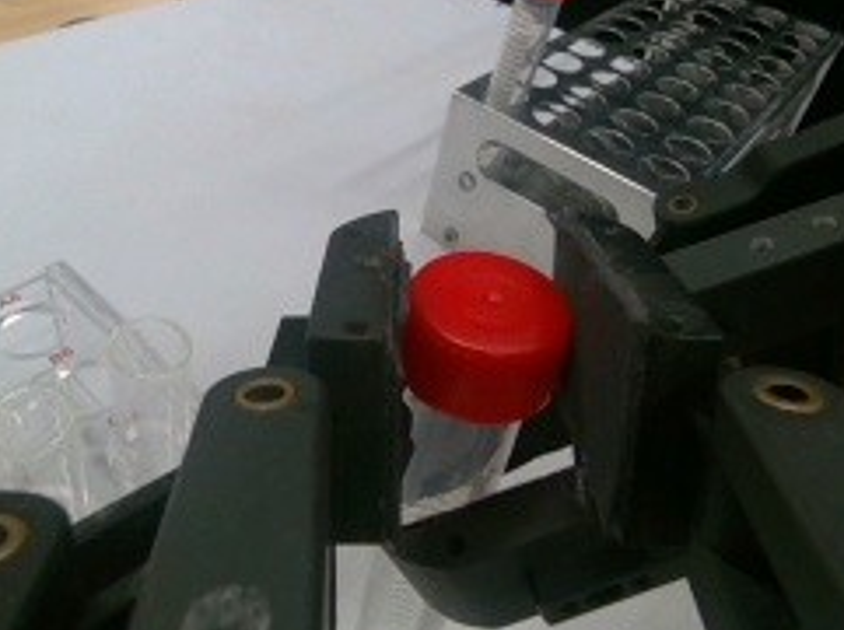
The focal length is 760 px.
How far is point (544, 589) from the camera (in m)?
0.11
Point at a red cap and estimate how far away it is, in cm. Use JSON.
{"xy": [488, 309], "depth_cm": 8.9}
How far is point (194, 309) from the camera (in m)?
0.29
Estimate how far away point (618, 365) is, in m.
0.08
